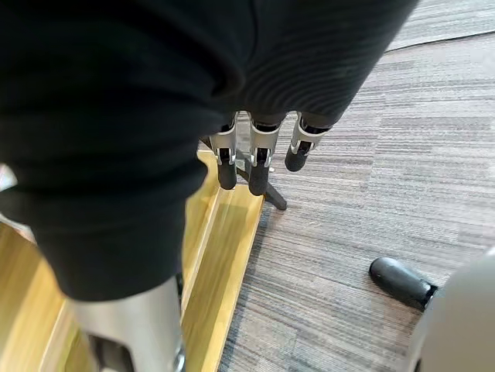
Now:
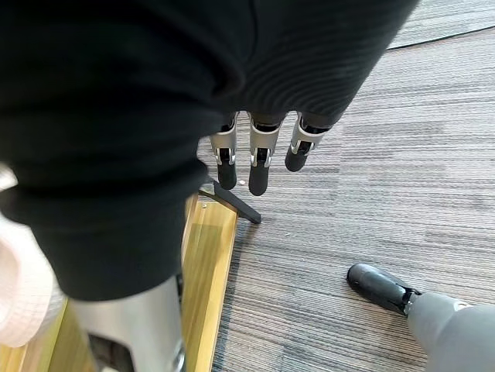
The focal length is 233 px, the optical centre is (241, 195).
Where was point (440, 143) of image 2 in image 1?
[485, 140]
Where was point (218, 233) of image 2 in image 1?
[243, 214]
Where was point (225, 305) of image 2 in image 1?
[244, 285]
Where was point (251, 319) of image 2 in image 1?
[268, 301]
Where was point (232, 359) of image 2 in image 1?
[246, 335]
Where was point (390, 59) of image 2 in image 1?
[437, 51]
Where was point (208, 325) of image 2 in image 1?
[226, 298]
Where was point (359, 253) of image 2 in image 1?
[385, 247]
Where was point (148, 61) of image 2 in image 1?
on the gripper
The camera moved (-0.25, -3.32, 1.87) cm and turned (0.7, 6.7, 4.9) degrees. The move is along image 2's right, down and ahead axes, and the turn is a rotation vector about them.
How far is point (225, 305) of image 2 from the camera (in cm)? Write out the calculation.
Same point in image 1: (244, 285)
Lens distortion: small
Corrected for the turn = (244, 285) rotated by (-0.7, -6.7, -4.9) degrees = (225, 289)
Disparity in y = 289 - 305 = -16 px
Pixels from centre = 289 - 195 = 94 px
Depth = (focal length · move down - pixels from centre · move ahead) / disparity = (233 · (-3.32) - 94 · 1.87) / (-16) = (-773.56 - 175.78) / (-16) = -949.34 / (-16) = 59.3 cm
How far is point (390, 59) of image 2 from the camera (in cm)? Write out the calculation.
Same point in image 1: (437, 51)
Lens distortion: small
Corrected for the turn = (437, 51) rotated by (-0.7, -6.7, -4.9) degrees = (382, 53)
Disparity in x = 382 - 390 = -8 px, too small to triangulate
Depth ≈ 60.4 cm
